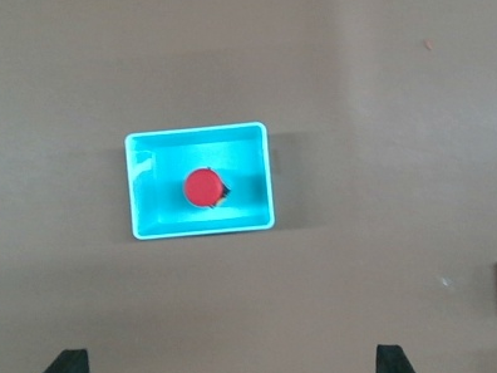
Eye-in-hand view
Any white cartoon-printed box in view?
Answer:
Nope
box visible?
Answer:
Yep
